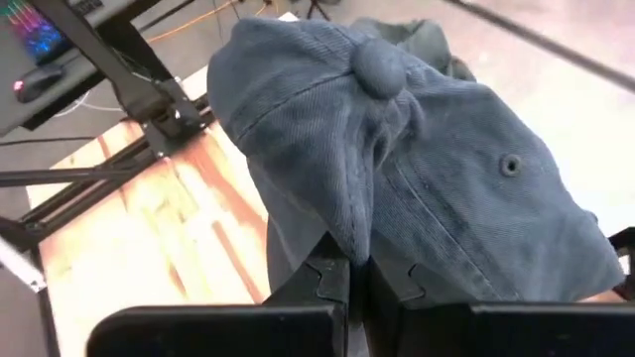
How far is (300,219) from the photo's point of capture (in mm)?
106

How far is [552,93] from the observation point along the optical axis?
5.053ft

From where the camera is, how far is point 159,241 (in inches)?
24.01

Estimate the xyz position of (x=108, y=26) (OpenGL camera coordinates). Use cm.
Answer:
(-54.5, 38.6, -80.4)

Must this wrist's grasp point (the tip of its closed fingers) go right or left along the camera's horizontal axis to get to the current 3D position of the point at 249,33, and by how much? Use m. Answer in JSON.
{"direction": "left", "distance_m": 0.033}

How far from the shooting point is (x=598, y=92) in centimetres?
149.8

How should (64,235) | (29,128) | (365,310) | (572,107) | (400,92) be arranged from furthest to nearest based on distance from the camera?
(572,107) > (29,128) > (64,235) > (400,92) > (365,310)

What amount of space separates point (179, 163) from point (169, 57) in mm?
2088

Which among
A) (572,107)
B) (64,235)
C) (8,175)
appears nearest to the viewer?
(8,175)

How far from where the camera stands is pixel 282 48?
0.096 meters

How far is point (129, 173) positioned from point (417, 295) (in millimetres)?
763

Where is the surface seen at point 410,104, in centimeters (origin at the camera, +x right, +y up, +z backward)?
(2.9, 2.5, -10.8)

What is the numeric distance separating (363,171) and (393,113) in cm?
2.3

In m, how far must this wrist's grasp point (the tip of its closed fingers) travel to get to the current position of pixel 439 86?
0.059

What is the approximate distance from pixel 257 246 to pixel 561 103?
64.17 inches

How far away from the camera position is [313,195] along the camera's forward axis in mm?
91

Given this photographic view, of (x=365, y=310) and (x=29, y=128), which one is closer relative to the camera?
(x=365, y=310)

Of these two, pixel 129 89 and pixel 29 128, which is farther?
pixel 29 128

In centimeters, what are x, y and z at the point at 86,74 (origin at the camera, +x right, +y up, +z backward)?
(-61.8, 27.1, -82.7)

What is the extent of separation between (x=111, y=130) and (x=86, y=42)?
34.2 cm

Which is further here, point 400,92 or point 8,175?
point 8,175

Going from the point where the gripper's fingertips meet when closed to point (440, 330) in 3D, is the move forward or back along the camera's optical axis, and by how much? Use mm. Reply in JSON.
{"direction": "back", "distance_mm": 66}

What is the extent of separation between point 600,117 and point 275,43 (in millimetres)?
1863

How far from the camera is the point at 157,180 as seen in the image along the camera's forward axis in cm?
68.1

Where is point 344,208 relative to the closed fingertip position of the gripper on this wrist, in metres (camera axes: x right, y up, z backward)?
(-0.005, 0.010, 0.023)

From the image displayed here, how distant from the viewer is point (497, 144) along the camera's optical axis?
0.121 m

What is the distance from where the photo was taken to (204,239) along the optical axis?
1.943ft
